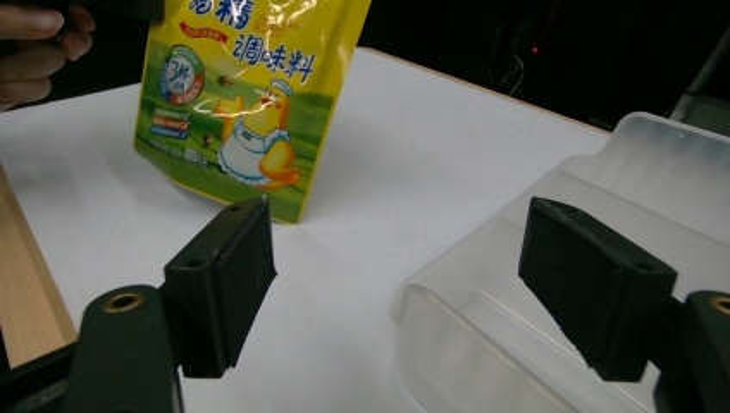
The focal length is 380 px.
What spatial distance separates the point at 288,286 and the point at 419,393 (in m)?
0.11

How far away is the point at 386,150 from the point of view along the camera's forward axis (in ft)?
1.25

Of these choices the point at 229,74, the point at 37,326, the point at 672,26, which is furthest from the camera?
the point at 672,26

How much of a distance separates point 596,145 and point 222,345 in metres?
0.45

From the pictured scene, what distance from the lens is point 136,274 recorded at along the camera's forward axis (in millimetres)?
246

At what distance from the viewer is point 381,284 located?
248 mm

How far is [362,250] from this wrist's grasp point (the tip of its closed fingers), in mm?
163

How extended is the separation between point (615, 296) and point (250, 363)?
0.605 ft

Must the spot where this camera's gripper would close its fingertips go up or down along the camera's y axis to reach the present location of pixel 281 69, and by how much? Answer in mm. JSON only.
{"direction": "up", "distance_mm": 101}

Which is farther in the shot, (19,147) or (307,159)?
(19,147)

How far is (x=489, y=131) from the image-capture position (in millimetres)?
423

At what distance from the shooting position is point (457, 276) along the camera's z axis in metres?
0.21

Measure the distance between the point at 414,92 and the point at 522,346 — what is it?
372 mm

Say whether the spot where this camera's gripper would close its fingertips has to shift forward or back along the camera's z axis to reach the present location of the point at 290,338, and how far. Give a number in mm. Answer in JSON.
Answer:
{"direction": "forward", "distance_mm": 103}

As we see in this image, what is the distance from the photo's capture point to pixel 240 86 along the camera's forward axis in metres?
0.26

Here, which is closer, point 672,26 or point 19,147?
point 19,147

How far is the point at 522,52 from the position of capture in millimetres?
1837

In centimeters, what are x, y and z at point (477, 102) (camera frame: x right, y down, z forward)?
(14.8, -13.5, 48.7)

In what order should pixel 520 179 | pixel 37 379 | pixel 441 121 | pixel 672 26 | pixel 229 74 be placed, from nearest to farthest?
pixel 37 379 → pixel 229 74 → pixel 520 179 → pixel 441 121 → pixel 672 26

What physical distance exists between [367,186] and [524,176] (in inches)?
5.99

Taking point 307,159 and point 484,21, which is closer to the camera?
point 307,159

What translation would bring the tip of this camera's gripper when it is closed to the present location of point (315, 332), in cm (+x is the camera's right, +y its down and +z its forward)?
(-3.7, 6.8, 10.6)

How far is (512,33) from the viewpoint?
5.795 feet

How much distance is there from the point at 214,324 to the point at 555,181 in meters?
0.24

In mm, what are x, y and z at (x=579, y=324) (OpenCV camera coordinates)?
(47, 26, 82)

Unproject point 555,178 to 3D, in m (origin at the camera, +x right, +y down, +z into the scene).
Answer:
(0.129, -0.019, 0.251)

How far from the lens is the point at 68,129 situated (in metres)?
0.39
